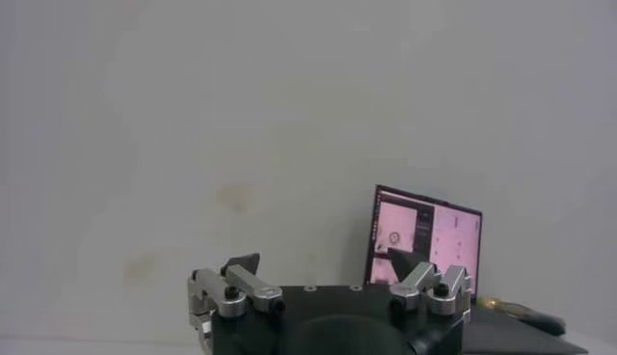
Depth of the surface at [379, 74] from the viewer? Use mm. Around 860 mm.
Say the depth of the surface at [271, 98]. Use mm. Around 750 mm.
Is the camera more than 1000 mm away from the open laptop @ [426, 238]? No.
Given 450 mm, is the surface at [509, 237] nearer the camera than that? No.
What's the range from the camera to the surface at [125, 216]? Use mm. Around 632 mm.
